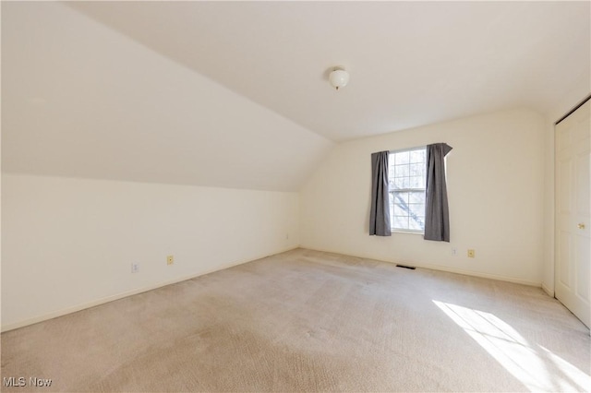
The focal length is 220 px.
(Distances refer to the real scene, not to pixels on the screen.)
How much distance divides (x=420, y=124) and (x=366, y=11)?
8.05ft

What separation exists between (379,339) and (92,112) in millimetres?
2957

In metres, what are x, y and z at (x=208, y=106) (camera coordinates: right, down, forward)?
(-0.92, -0.95, 2.32)

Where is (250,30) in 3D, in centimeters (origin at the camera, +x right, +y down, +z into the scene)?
(-31, -115, 152)

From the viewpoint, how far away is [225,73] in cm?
201

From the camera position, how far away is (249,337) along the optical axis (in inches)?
67.7

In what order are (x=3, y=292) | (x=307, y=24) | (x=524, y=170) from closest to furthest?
1. (x=307, y=24)
2. (x=3, y=292)
3. (x=524, y=170)

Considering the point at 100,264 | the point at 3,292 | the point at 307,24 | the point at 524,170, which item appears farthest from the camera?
the point at 524,170

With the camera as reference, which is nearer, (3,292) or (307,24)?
(307,24)

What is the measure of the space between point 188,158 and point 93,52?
133cm

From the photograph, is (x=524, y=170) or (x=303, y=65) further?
(x=524, y=170)

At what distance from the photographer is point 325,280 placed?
2.93 meters

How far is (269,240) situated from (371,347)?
9.71 feet

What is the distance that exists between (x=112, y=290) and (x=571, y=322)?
436 cm

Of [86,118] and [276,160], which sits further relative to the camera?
[276,160]

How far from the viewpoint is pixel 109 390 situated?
1.23 metres

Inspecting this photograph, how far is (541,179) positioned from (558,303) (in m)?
1.43

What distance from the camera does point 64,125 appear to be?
181 cm

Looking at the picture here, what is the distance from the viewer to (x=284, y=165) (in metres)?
3.99

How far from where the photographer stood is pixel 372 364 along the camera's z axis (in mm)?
1425

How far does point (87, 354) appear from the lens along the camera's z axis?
1518mm

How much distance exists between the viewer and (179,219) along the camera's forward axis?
2.99 metres

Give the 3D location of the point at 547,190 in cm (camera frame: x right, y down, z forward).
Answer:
(298, -7, 260)
